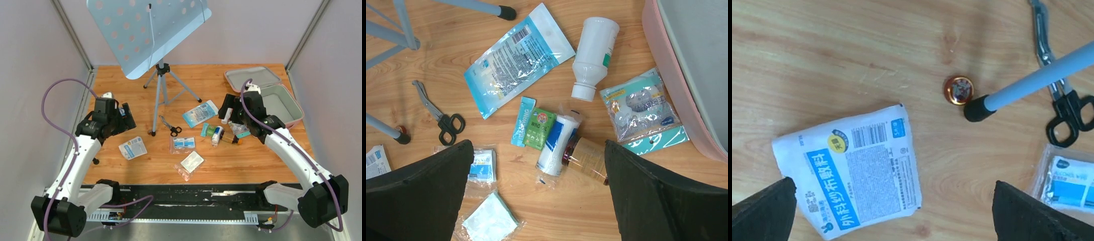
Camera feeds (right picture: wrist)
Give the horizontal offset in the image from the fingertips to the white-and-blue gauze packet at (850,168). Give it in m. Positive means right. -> -0.035
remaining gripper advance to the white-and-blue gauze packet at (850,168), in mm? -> 83
